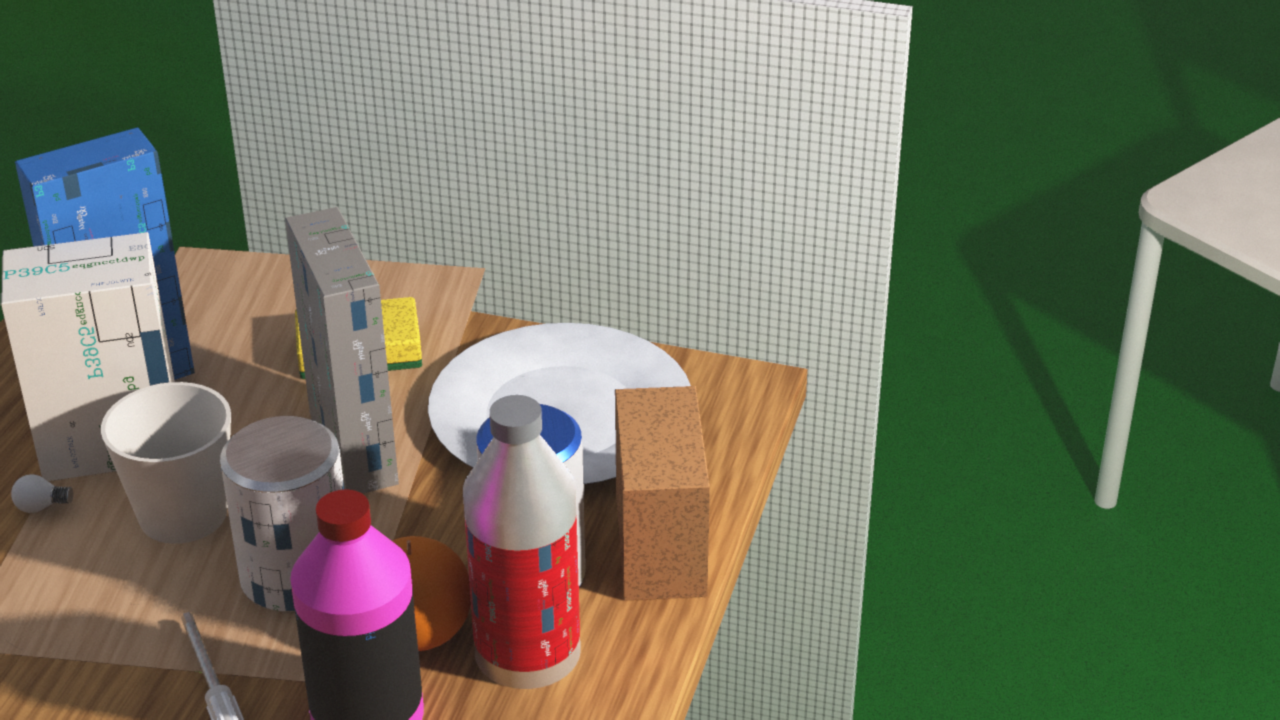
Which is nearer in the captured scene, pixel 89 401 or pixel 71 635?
pixel 71 635

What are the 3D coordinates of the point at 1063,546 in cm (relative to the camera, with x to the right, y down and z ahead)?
(53.7, 23.7, 258.0)

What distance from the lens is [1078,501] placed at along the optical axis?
2650mm

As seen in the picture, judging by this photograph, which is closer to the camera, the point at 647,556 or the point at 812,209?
the point at 647,556

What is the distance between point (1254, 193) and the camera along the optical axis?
2.389 meters

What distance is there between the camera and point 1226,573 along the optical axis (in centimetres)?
253.9

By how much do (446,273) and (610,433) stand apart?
249 mm

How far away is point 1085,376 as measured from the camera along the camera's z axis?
286.5 cm

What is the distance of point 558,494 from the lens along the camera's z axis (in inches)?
46.87

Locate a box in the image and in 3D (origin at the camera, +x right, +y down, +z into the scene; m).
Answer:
(661,493), at (0.013, 0.083, 1.272)

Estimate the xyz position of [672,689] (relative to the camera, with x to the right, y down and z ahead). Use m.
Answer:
(0.020, 0.204, 1.262)

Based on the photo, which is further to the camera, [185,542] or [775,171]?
[775,171]

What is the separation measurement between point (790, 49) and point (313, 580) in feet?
2.462

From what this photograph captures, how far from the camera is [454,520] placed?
54.70 inches

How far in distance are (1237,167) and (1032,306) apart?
602 mm

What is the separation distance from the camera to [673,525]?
4.227ft

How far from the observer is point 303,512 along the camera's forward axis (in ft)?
4.154

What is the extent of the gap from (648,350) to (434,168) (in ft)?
1.499

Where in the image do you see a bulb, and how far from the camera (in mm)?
(38, 494), 1382 mm
